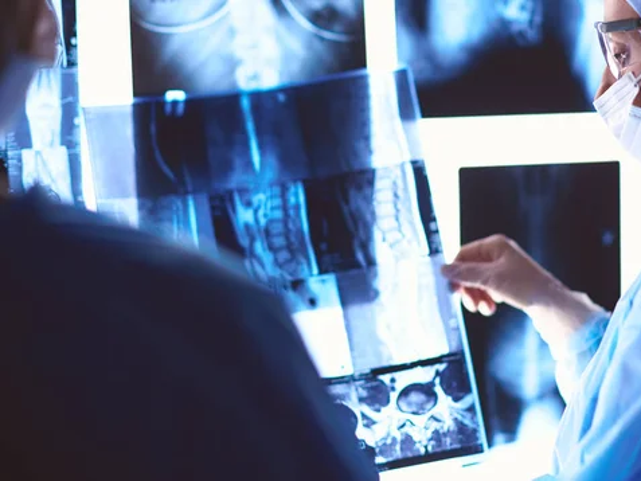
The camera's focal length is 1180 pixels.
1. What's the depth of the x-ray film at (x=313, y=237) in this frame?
118.5 centimeters
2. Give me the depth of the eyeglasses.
111.9 centimeters
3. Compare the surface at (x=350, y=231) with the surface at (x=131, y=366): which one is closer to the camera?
the surface at (x=131, y=366)
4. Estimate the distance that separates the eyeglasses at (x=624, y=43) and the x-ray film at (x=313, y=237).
35.8 centimeters
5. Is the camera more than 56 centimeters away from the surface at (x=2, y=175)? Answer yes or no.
yes
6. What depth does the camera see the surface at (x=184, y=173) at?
115.0 centimeters
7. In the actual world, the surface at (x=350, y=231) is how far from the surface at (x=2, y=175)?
34.1 centimeters
